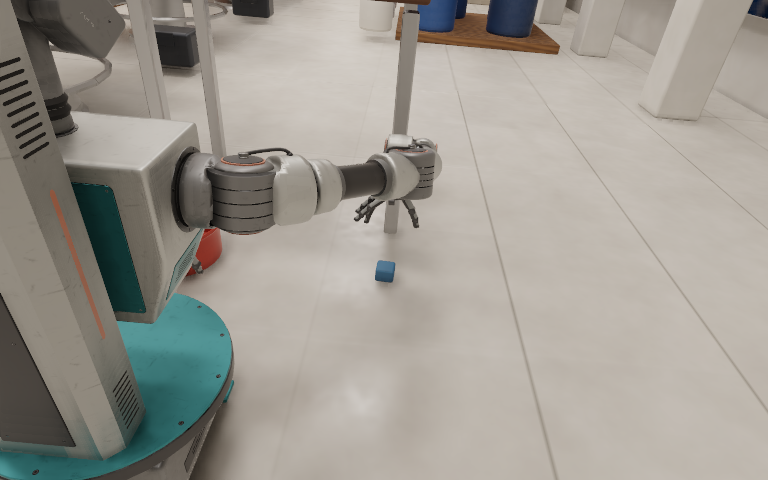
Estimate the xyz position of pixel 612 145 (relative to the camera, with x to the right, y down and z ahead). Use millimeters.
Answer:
(1302, -539, 2696)

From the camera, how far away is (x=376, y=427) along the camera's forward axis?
1088mm

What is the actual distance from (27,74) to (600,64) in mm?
4835

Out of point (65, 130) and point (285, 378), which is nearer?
point (65, 130)

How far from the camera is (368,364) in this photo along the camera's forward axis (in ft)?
4.067

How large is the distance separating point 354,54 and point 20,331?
3854mm

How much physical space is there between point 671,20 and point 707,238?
6.264 feet

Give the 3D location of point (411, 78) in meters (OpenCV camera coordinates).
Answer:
(0.084, -0.492, 1.441)

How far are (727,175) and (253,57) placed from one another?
326.0 cm

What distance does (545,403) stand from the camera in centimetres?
117.9

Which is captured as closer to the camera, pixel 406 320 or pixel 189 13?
pixel 406 320

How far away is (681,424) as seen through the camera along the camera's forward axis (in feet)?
3.795

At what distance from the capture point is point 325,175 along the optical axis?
77.1 cm

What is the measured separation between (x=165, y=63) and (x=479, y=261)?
2636mm

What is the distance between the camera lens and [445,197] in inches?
80.01

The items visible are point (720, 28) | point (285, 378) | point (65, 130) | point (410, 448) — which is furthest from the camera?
point (720, 28)

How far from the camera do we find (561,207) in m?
2.035

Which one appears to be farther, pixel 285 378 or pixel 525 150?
pixel 525 150

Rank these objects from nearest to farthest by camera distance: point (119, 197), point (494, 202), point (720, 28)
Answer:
point (119, 197) < point (494, 202) < point (720, 28)

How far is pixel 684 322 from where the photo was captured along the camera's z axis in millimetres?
1472

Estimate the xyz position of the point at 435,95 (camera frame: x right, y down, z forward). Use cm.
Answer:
(35.2, -98.8, 323.4)

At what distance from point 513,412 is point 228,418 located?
0.673 m

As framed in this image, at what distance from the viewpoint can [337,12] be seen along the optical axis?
5717mm
